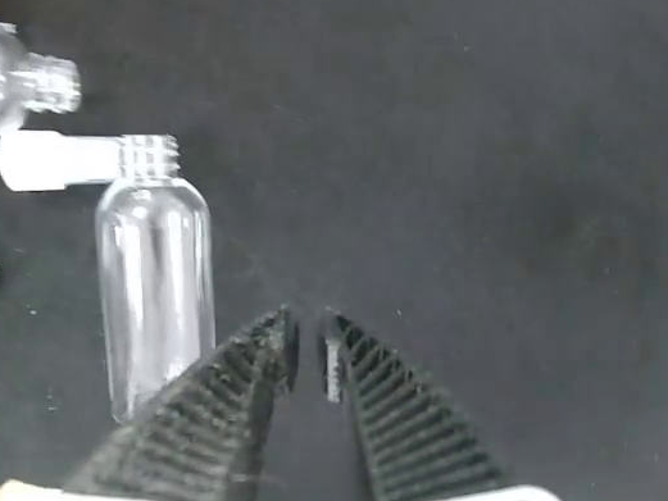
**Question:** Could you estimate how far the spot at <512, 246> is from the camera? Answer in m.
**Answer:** roughly 0.268 m

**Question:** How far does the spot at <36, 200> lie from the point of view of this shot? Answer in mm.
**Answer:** roughly 239 mm

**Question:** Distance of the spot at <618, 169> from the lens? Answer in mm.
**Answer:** roughly 268 mm

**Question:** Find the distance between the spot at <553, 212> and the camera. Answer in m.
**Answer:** roughly 0.267 m

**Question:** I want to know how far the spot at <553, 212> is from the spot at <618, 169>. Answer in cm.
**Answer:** roughly 3.6 cm

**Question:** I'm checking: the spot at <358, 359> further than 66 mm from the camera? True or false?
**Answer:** true

